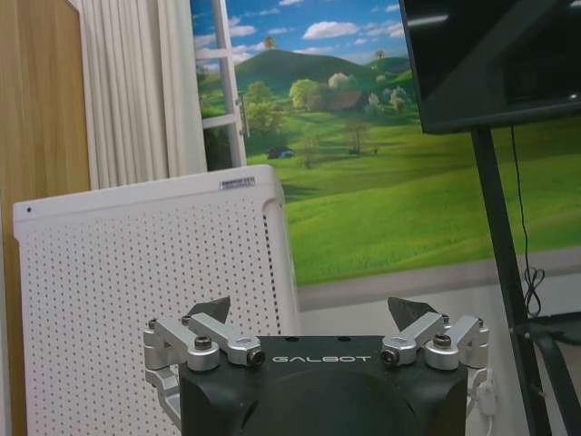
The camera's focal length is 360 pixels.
Prompt: Depth check: which is nearer the camera, point (x=507, y=421) or point (x=225, y=44)?
Response: Point (x=507, y=421)

